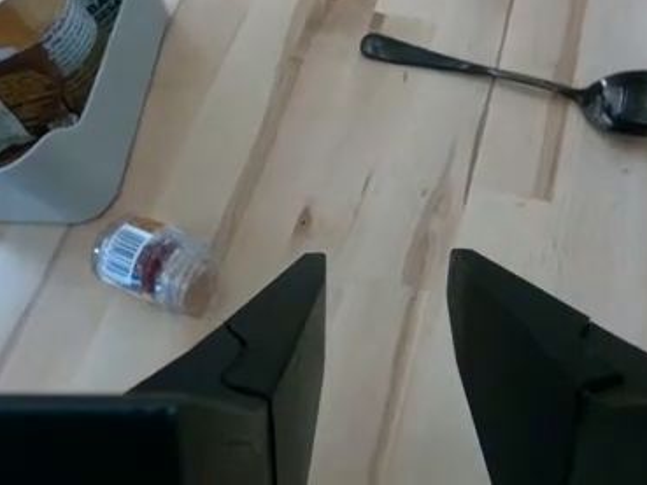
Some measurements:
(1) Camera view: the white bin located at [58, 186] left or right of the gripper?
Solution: left
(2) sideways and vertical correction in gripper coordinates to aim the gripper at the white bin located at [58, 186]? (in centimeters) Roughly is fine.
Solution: left: 16, then down: 5
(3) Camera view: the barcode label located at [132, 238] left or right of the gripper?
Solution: left
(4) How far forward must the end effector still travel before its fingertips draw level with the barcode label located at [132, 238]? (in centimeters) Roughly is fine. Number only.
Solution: 16
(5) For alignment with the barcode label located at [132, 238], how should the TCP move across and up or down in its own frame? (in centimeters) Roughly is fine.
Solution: left: 11, then down: 7
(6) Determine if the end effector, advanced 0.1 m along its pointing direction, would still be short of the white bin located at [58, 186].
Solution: Yep
